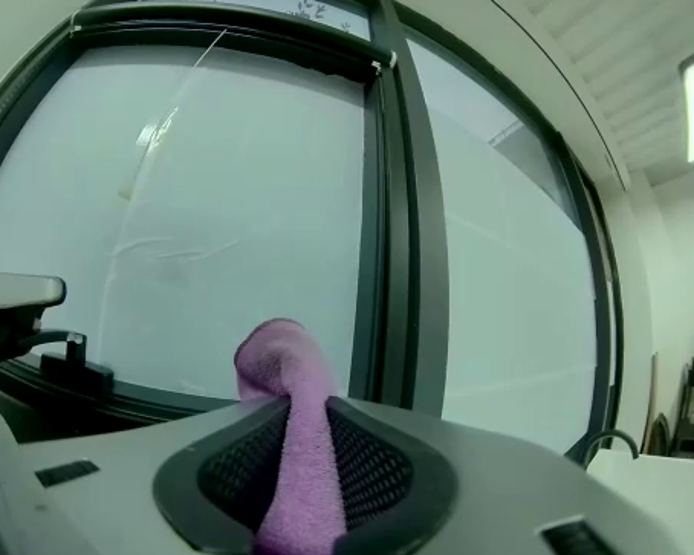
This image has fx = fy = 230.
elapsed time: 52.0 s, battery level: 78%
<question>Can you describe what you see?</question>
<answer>My gripper is holding a purple cloth in front of large, dark-framed windows with pale, frosted-looking panes, with part of a white room visible on the right.</answer>
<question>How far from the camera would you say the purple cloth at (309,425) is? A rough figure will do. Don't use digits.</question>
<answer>Nine centimetres</answer>
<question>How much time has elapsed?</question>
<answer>The elapsed time is 52.0 s.</answer>
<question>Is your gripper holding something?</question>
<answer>Yes, it is.</answer>
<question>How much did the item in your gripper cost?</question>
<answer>Can't tell from the photo.</answer>
